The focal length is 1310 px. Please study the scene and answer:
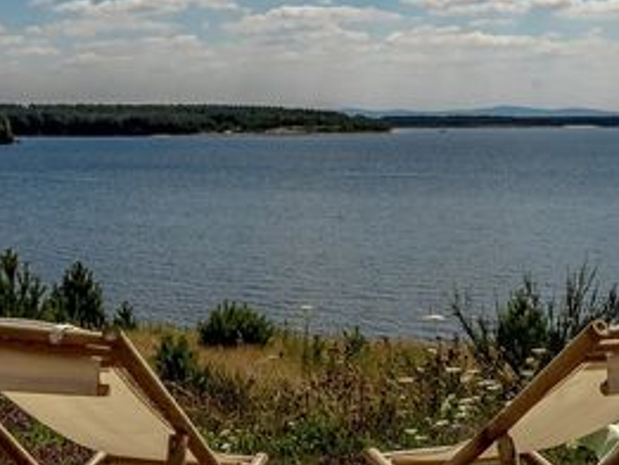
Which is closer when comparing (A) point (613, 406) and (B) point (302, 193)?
(A) point (613, 406)

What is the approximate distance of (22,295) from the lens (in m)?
14.0

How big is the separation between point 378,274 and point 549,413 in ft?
98.2

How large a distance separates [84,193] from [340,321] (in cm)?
5131

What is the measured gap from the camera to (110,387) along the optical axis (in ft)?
12.3

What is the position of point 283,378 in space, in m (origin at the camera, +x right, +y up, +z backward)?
(-0.20, -1.14, -10.31)

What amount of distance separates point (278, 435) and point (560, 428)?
9.52 feet

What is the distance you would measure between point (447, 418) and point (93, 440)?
376 cm

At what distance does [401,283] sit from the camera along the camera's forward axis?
1252 inches

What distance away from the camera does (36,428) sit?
7131 mm

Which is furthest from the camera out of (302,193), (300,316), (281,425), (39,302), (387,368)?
(302,193)

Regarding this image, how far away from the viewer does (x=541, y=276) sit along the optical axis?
33.9 meters

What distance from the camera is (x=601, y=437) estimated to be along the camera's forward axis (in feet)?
20.4

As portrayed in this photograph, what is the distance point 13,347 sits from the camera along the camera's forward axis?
3.56 meters

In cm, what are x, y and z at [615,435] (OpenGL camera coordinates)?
(131, -88, -583)

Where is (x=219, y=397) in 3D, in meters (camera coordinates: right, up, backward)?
(-0.60, -1.11, -8.80)

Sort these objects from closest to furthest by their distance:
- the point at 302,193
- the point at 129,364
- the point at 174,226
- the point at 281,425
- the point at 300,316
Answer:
1. the point at 129,364
2. the point at 281,425
3. the point at 300,316
4. the point at 174,226
5. the point at 302,193

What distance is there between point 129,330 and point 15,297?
2.37m

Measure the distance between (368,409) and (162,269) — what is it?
28709 millimetres

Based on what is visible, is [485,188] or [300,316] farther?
[485,188]

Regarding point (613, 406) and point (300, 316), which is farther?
point (300, 316)

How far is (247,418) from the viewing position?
7727 mm

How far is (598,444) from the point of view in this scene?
20.3ft
